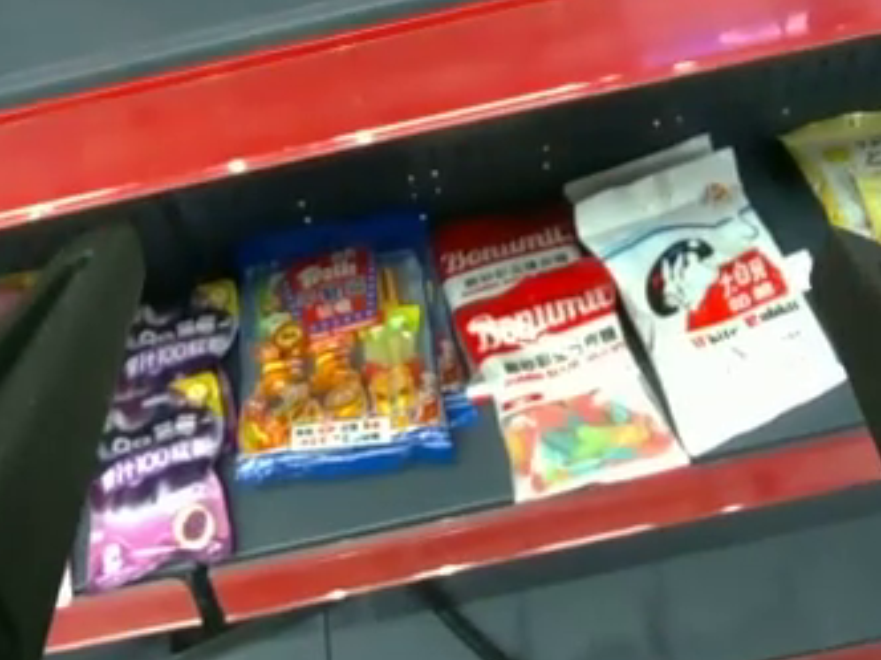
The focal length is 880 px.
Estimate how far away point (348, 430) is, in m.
0.65
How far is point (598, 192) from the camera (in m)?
0.77
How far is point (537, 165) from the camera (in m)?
0.78
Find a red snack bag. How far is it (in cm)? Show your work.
Pixel: (587, 433)
Opposite edges: (535, 277), (602, 481)
Size in pixels = √((602 - 535)² + (481 - 277)²) = 215 px
Physical size ≈ 16.4 cm
Depth = focal length · physical size / size in pixels = 880 · 16.4 / 215 = 67.1 cm
